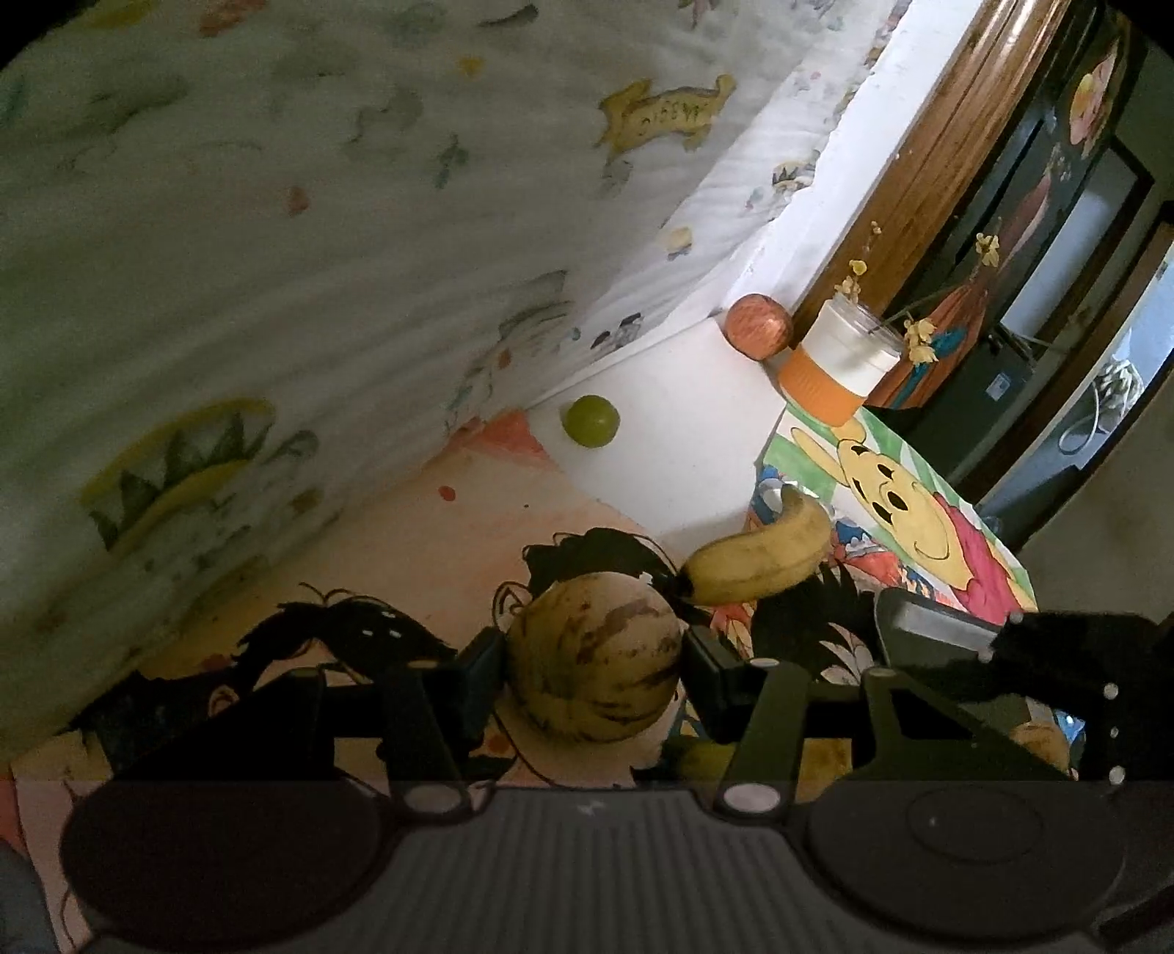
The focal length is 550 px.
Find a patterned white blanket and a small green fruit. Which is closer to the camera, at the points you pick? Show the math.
Patterned white blanket: pixel (331, 221), depth ~ 6.5 cm
Small green fruit: pixel (591, 420), depth ~ 26.9 cm
Depths: 6.5 < 26.9
Closer to the camera: patterned white blanket
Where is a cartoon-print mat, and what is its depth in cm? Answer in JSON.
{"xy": [456, 544], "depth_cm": 19.4}
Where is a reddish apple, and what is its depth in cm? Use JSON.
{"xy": [758, 325], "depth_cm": 46.5}
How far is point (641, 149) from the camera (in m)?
0.124
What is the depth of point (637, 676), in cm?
12.3
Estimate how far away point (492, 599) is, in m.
0.189
